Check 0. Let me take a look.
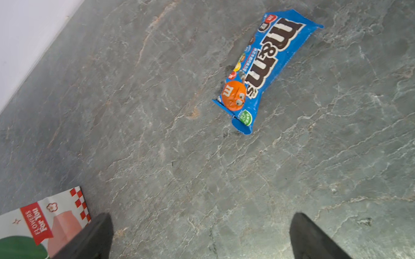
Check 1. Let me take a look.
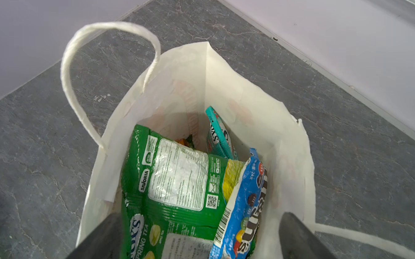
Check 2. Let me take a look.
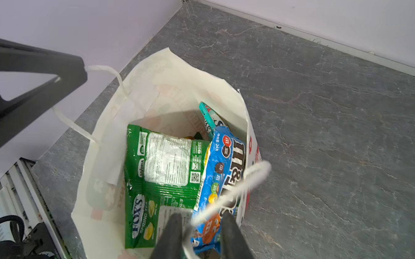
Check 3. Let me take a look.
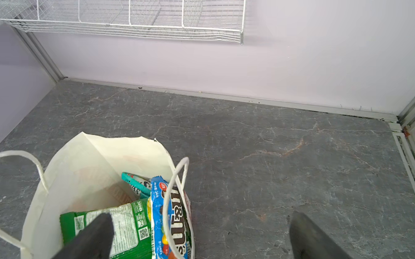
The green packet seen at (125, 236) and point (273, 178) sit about 34.9 cm from each other.
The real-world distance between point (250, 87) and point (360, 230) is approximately 40.8 cm.
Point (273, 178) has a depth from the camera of 51.2 cm.
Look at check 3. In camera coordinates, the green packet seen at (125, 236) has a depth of 28.0 cm.
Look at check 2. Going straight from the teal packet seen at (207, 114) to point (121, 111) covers 12.0 cm.
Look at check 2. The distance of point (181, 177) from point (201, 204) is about 4.4 cm.
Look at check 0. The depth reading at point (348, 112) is 20.0 cm.
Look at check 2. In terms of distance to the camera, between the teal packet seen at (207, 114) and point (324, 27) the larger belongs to point (324, 27).
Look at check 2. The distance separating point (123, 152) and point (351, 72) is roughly 48.5 cm.
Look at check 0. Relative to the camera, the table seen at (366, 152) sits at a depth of 19.7 cm.
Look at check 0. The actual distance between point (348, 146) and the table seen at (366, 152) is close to 1.4 cm.
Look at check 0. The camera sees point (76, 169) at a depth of 42.5 cm.
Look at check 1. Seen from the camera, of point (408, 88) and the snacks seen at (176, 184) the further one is point (408, 88).
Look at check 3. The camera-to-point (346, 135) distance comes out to 56.2 cm.
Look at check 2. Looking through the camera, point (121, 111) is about 25.0 cm away.
